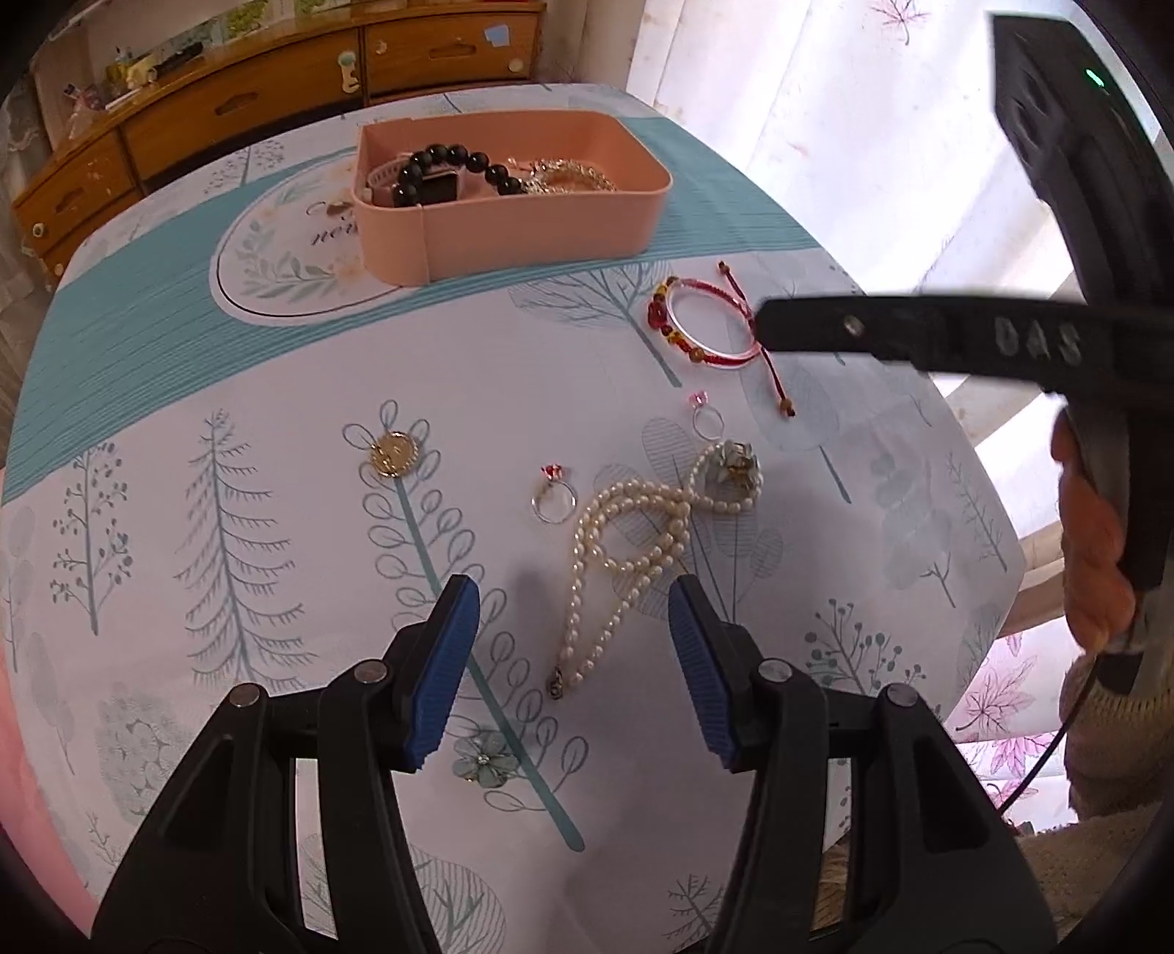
The gold coin charm at pixel 395,453 has a width of 2.0 centimeters.
Measured from the camera, the gold coin charm at pixel 395,453 is 16.5 centimeters away.
Measured in 3D, the distance from the white tablecloth at pixel 243,412 to the gold coin charm at pixel 395,453 is 8.6 centimeters.
